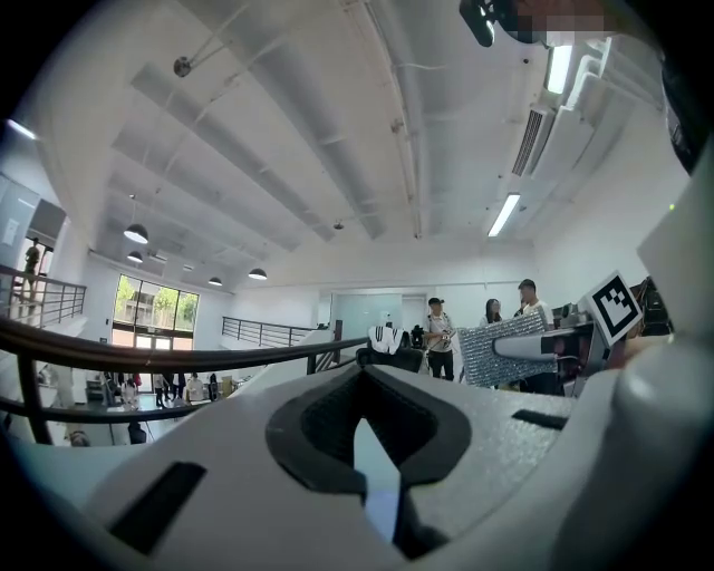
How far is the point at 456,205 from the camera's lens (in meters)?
3.003

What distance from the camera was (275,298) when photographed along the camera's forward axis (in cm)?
541.2

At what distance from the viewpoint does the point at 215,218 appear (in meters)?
3.466

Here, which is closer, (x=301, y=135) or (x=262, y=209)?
(x=301, y=135)

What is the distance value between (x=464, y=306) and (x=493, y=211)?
220.2cm

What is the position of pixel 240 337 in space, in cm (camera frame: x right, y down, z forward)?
(-452.2, 210.7, 552.4)

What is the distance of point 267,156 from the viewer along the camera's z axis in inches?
91.19

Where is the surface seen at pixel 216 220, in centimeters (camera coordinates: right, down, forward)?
(-376.8, -166.4, 356.1)

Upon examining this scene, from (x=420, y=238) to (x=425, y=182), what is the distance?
70.82 inches

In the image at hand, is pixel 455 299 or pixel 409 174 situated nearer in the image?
pixel 409 174

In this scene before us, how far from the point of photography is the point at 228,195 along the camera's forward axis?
299.4 cm

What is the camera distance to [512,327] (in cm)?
17.2

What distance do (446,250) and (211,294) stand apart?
834.7 cm

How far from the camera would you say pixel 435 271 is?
12.804 ft

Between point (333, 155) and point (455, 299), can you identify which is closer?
point (333, 155)

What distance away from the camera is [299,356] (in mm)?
1029

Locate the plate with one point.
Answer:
(377, 491)

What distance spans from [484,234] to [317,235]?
457.9 centimetres
